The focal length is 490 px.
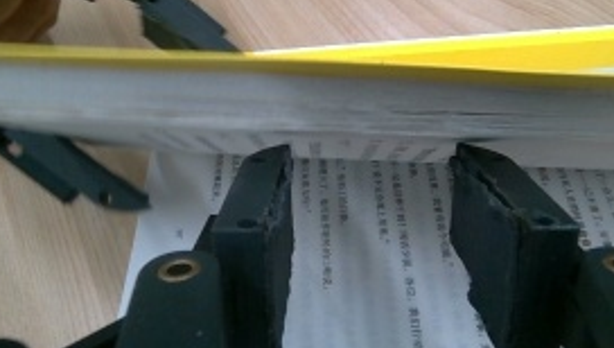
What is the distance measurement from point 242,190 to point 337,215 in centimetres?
10.0

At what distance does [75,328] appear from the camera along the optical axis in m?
0.171

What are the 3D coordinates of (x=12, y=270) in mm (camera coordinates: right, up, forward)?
(-106, -34, 184)

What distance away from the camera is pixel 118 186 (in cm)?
13.4

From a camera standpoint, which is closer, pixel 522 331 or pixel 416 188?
pixel 522 331

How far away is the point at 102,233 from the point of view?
7.39 inches

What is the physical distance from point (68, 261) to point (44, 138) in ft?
0.227

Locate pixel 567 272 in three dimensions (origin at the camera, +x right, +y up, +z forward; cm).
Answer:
(3.8, -1.4, 7.0)

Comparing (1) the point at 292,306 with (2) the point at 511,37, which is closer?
(1) the point at 292,306

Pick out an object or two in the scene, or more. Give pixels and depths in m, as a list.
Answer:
- open page (420, 251): 0.170 m

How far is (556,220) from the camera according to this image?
0.230ft

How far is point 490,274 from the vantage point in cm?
8.1

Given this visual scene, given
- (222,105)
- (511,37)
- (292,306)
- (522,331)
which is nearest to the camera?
(522,331)

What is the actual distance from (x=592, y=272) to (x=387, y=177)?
0.122 meters

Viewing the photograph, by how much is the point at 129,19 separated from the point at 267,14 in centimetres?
7.0

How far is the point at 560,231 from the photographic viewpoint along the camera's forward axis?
0.068m

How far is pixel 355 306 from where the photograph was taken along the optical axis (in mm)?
164

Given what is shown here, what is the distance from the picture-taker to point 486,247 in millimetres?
82
